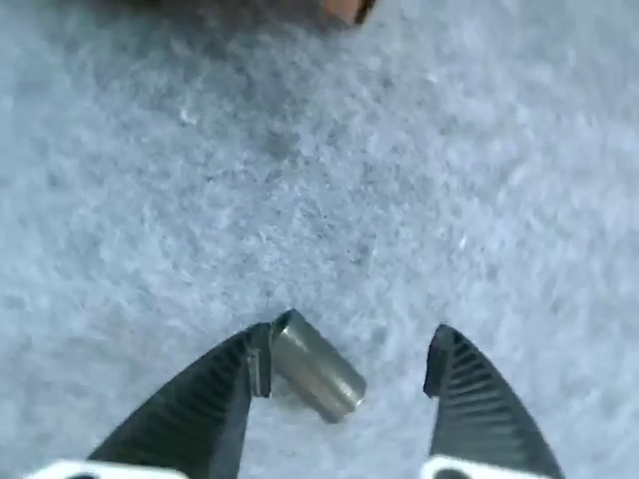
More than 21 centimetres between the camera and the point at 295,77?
no

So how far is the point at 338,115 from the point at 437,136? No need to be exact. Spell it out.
three centimetres

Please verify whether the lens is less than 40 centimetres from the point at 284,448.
yes

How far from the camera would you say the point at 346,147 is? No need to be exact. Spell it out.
fourteen centimetres

